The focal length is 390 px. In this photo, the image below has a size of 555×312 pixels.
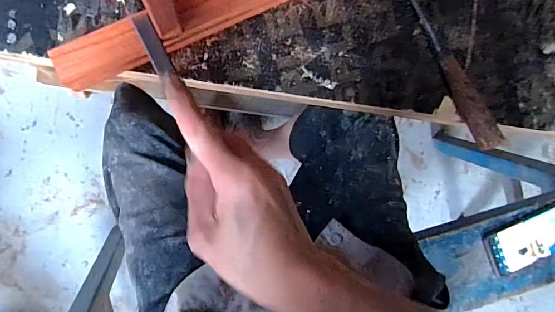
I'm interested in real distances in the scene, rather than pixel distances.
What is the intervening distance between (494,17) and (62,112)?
37.45 inches

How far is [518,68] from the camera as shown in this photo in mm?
404

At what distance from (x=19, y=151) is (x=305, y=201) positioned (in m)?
0.793

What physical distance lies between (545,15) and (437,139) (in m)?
0.729

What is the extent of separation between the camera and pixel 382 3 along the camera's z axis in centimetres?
38.0

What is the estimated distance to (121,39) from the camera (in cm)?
31.5

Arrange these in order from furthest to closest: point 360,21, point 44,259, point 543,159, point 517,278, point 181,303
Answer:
point 543,159 > point 44,259 > point 517,278 > point 181,303 > point 360,21

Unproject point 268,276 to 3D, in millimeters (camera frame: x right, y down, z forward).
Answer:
(-6, 79, 252)

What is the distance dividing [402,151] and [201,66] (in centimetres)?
90.1

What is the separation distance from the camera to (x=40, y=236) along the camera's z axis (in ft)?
3.190

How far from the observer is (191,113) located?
0.267 metres

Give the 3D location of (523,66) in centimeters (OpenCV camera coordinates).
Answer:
(24.5, -9.0, 40.6)

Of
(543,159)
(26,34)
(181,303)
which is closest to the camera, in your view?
(26,34)

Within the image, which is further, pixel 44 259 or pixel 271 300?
pixel 44 259

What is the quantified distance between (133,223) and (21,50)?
0.267 metres

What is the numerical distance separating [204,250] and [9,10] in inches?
10.38

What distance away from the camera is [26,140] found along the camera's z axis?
0.963 m

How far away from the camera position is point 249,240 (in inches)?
9.76

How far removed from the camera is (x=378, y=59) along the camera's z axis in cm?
38.2

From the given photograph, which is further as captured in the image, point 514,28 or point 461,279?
point 461,279

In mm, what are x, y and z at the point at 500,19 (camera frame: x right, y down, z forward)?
(217, -133, 397)

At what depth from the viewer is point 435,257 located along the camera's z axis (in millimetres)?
638

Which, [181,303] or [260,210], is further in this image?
[181,303]
